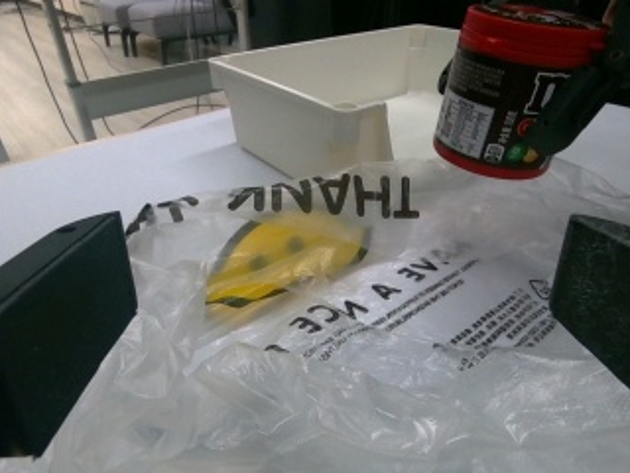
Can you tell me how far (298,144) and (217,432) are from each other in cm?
23.6

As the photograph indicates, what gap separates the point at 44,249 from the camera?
6.9cm

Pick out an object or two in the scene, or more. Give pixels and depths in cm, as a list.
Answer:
- dark candy jar [506,89]: 19.6 cm

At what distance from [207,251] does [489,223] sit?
0.571 feet

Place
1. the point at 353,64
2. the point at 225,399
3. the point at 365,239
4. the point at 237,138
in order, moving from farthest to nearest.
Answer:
the point at 353,64 → the point at 237,138 → the point at 365,239 → the point at 225,399

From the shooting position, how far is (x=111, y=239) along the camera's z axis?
81mm

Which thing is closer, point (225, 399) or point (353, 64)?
point (225, 399)

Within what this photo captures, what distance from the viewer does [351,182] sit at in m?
0.264

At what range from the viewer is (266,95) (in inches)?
13.02

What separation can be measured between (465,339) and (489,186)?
0.362 feet

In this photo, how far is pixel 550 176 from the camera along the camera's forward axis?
266 mm

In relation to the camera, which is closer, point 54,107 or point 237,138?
point 237,138

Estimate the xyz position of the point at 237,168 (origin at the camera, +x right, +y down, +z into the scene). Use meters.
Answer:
(-0.070, -0.061, 0.383)

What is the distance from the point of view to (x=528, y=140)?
20.6 cm

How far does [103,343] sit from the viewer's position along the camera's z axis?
0.079 m

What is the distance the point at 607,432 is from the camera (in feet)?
0.484

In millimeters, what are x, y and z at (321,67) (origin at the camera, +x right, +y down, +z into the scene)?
(7, -181, 460)

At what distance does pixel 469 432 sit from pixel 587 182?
0.201 meters
